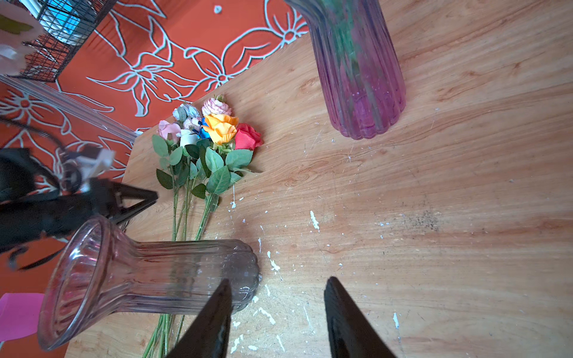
If the picture were flipped upside down, would the small red rose seen at (247, 137) be above the vase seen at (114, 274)? no
If y increases upward from the bottom of the image, is the y of the vase minus the y of the small red rose seen at (247, 137) positive or negative? negative
If the small red rose seen at (247, 137) tows the vase behind it, which way is the pair heading in the image, left or right? right
If this photo were flipped top to bottom, would the vase appear to the left or right of the small red rose seen at (247, 137)? left
If the camera fired its flash, would the vase catch more of that light than the small red rose seen at (247, 137)? yes
